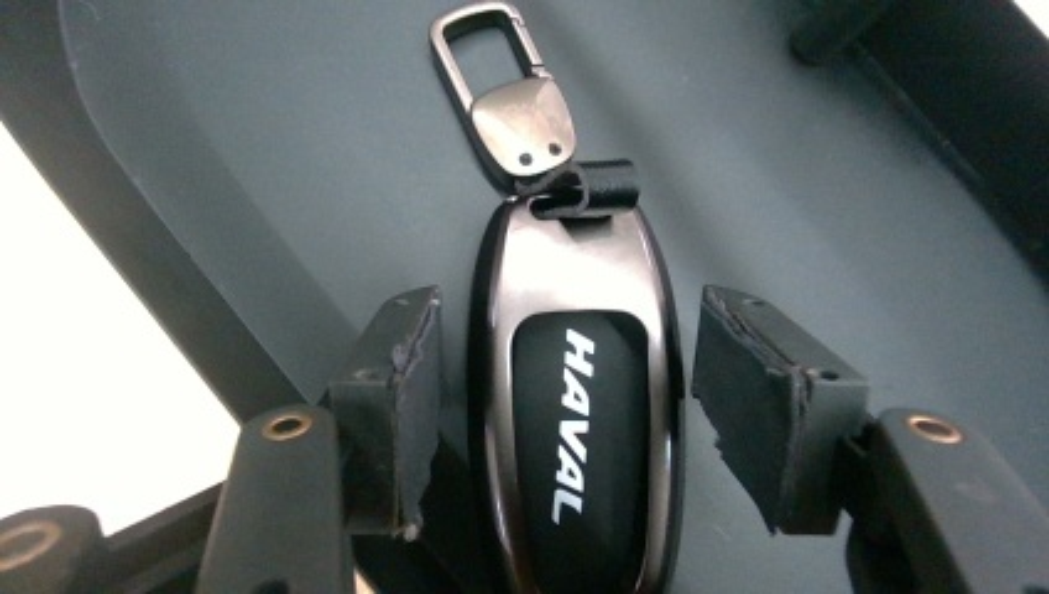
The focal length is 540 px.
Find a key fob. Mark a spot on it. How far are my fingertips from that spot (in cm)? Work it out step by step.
Where the fingertips would meet: pixel (566, 328), depth ≈ 11.2 cm
Key fob: pixel (577, 389), depth ≈ 8.6 cm
Forward = object depth - fingertip depth = 8.6 - 11.2 = -2.6 cm
Right of the fingertips ≈ 0.0 cm
Down from the fingertips ≈ 0.8 cm
Total distance = √(forward² + right² + down²) = √((-2.6)² + 0.0² + 0.8²) = 2.7 cm
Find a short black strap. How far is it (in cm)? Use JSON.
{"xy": [587, 191], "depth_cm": 8.6}
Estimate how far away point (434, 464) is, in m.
0.095
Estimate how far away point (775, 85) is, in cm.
12.5
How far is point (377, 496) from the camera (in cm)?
7.0
